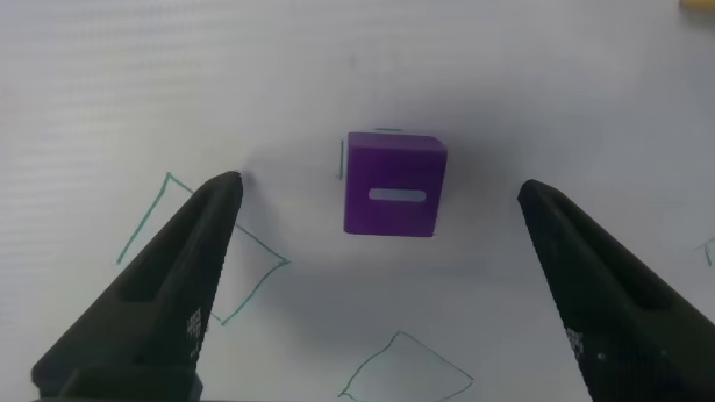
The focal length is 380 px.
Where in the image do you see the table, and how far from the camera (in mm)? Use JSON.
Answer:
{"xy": [120, 86], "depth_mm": 114}

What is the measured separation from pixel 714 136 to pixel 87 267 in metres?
0.23

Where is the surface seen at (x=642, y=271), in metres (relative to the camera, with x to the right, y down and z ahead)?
(0.064, 0.016, 0.085)

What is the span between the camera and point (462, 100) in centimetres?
12.0

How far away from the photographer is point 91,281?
5.71 inches

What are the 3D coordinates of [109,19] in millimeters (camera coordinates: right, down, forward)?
(-71, -52, 106)

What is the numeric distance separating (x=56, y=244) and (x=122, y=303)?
0.301 ft

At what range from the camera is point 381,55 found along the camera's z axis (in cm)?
11.3

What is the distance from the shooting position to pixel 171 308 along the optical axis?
0.247 feet

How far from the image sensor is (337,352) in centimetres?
16.6

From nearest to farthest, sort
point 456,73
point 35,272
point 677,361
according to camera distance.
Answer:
1. point 677,361
2. point 456,73
3. point 35,272

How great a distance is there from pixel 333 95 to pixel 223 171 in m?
0.04

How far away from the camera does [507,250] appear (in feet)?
0.48

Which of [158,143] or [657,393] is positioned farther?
[158,143]

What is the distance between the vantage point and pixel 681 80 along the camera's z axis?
120 millimetres

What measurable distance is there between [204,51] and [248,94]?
0.02 metres

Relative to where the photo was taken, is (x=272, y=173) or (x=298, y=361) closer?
(x=272, y=173)

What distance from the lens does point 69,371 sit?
6.0 centimetres
